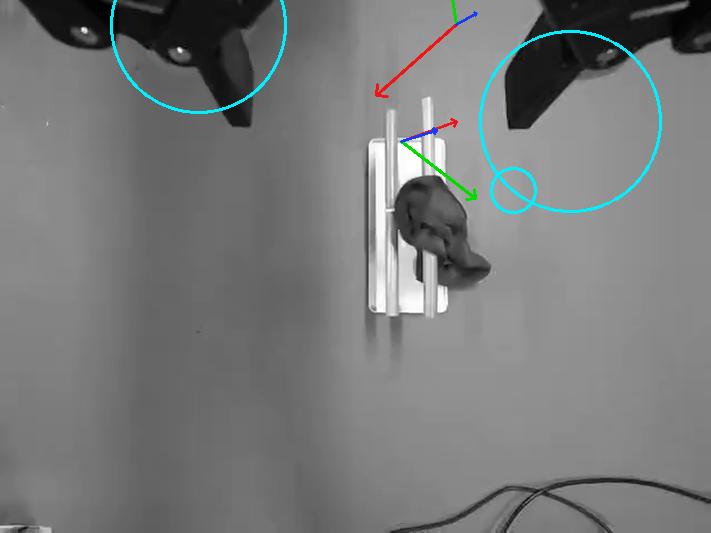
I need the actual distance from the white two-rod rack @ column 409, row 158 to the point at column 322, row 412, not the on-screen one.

Just about 367 millimeters.

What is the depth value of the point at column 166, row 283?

Its depth is about 604 millimeters.

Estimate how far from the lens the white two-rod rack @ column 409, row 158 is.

Maybe 595 millimeters.

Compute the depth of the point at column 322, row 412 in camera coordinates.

581 millimeters, roughly.

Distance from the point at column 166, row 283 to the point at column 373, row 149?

Estimated: 346 millimeters.

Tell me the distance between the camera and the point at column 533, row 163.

The point at column 533, row 163 sits about 593 millimeters away.

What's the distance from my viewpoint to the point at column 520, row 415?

569 millimeters, roughly.

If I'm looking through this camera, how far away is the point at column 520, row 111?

It's 129 millimeters away.

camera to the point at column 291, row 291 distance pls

595 millimeters.

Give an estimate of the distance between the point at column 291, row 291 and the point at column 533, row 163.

378 millimeters

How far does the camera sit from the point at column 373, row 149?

Maybe 598 millimeters.

